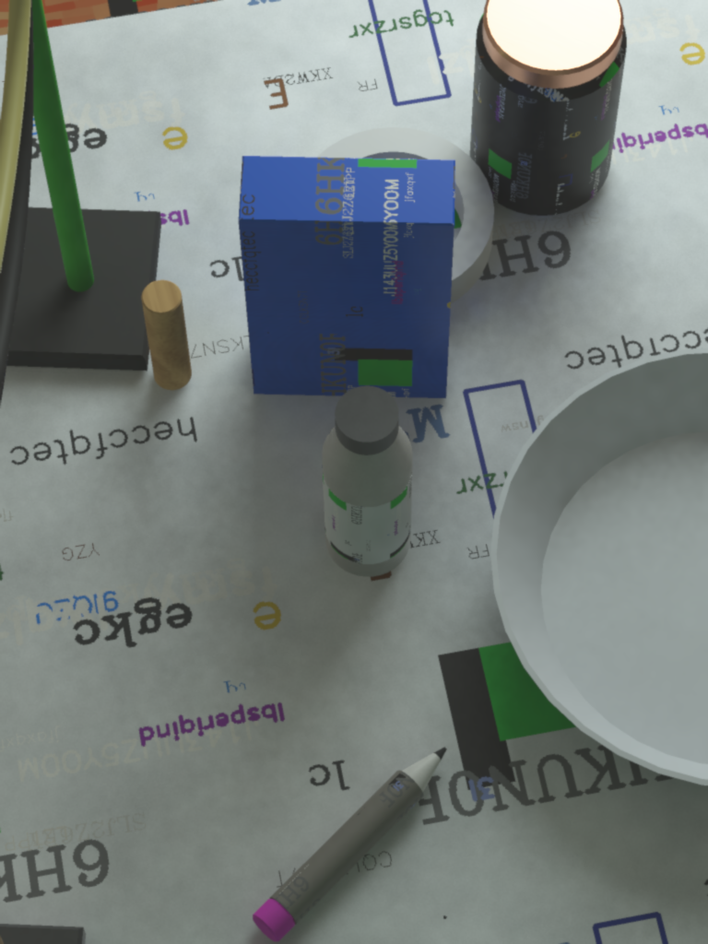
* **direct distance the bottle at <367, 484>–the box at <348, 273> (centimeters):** 11
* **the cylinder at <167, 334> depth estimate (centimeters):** 131
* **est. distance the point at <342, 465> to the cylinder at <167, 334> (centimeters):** 14
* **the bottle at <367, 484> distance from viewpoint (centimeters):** 122
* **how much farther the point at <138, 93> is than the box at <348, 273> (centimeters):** 20
